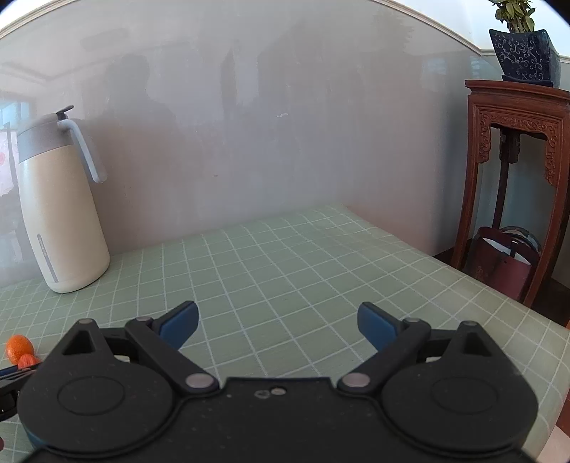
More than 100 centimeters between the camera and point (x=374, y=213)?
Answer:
No
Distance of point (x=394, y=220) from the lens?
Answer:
It's 26.8 inches away.
